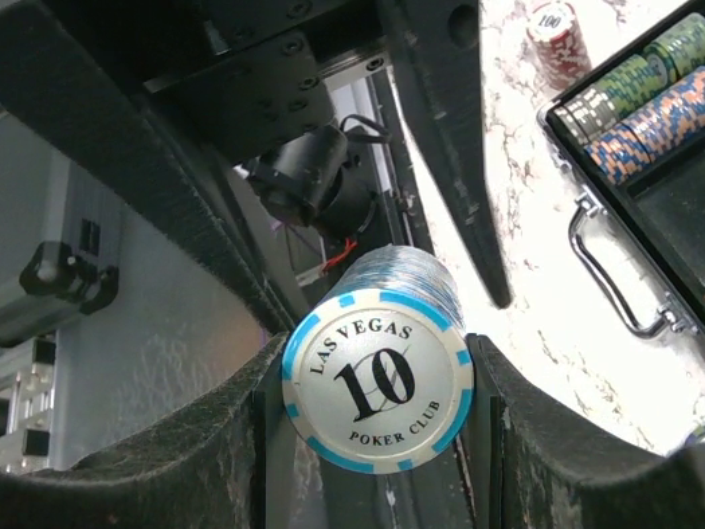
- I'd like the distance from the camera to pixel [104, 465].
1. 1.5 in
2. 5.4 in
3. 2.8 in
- 3
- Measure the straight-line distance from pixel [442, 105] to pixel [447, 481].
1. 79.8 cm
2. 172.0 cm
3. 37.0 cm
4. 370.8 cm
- 3
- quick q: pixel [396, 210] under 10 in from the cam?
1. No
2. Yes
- 1
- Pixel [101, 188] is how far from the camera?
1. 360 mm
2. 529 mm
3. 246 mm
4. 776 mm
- 4
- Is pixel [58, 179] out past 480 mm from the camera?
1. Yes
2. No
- 1
